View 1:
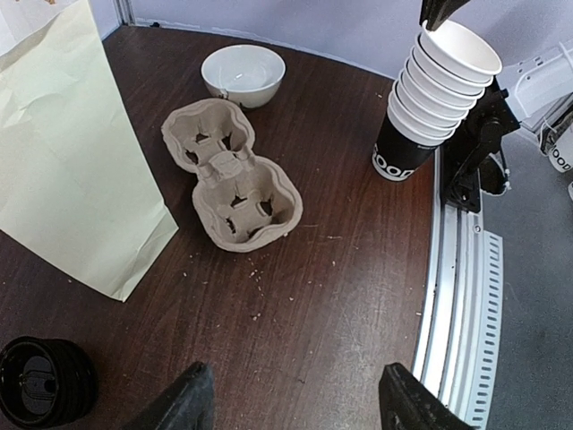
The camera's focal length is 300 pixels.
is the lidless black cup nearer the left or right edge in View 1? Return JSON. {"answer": "left"}
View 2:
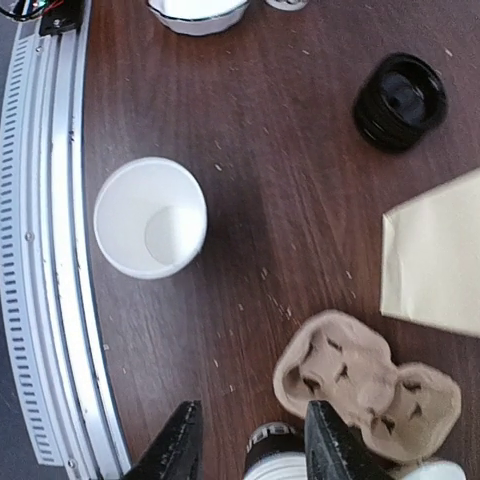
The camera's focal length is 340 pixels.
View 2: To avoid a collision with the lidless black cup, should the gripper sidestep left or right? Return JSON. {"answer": "left"}
